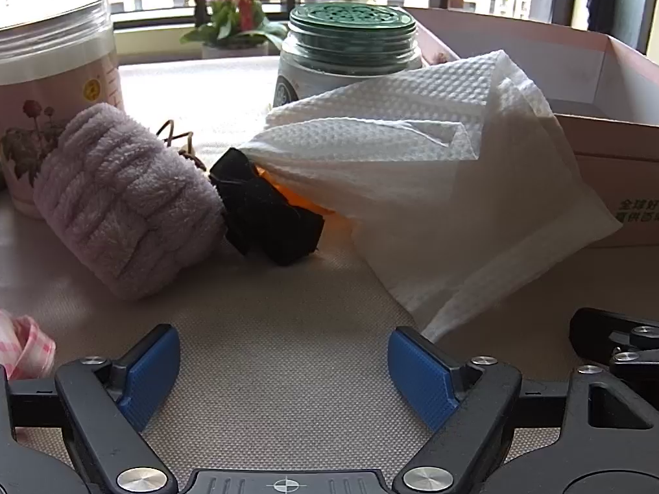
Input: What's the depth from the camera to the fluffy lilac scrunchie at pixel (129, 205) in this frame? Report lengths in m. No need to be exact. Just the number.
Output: 0.18
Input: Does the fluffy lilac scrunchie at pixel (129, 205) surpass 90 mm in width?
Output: No
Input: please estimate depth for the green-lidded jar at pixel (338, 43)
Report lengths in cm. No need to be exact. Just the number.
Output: 22
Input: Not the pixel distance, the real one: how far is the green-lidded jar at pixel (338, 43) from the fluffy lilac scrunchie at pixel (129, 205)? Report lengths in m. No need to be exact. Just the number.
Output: 0.12
